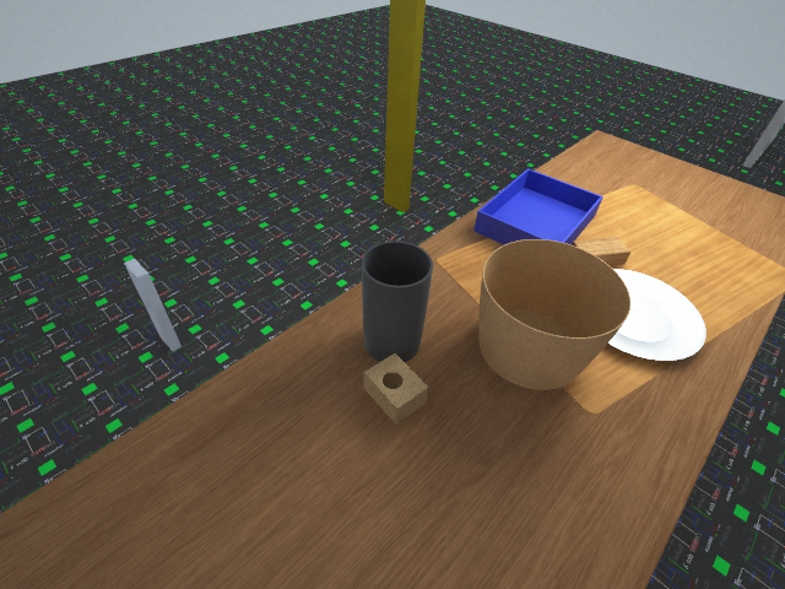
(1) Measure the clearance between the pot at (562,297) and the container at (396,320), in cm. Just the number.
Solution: 7.3
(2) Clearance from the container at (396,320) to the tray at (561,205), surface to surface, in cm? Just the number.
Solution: 29.8
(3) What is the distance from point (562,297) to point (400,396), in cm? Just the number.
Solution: 32.9
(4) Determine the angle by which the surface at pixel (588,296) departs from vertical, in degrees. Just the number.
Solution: 8
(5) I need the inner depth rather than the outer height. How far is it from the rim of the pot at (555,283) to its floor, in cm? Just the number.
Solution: 13.8
